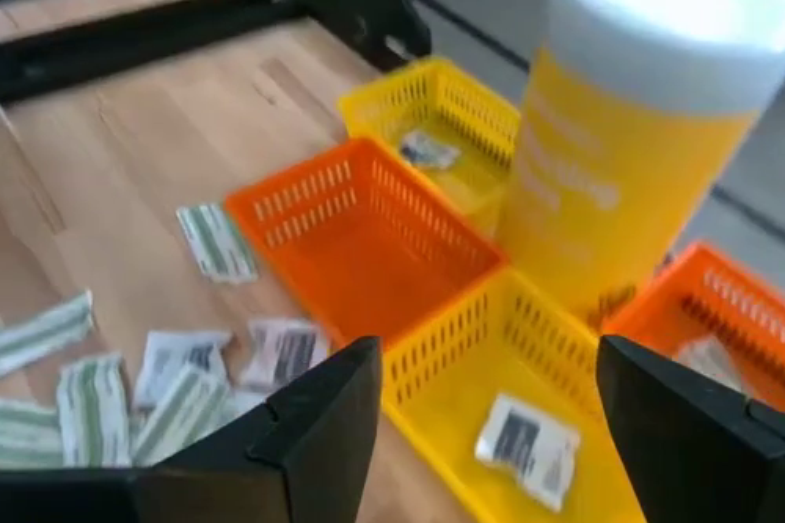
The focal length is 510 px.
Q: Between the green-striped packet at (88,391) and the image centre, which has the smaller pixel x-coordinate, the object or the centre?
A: the object
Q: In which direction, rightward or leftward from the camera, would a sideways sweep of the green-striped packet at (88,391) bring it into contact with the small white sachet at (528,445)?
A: rightward
